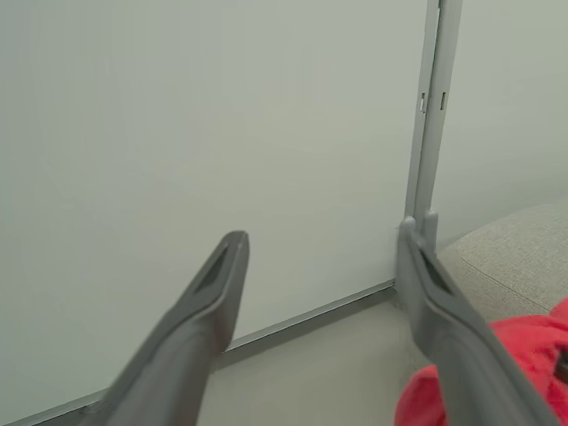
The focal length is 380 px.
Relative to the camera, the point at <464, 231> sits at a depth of ninety-two centimetres.
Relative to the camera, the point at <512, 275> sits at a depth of forty-four centimetres.
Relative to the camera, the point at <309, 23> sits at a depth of fifty-five centimetres.
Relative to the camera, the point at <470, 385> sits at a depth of six centimetres.
